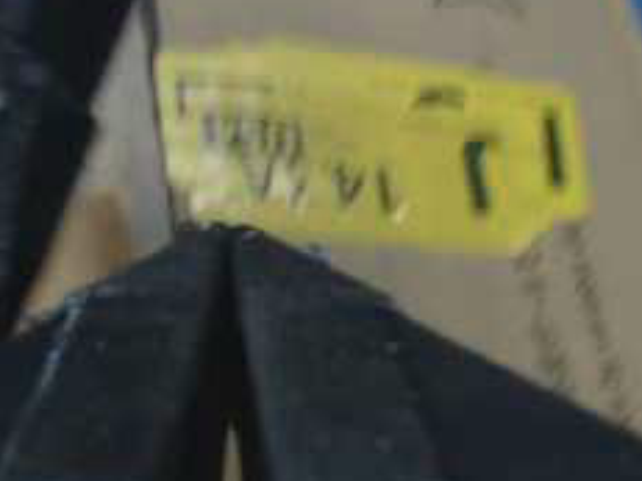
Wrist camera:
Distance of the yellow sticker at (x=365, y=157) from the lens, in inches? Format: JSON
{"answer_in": 9.9}
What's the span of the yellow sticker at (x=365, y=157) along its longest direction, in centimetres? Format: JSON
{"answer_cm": 6.1}
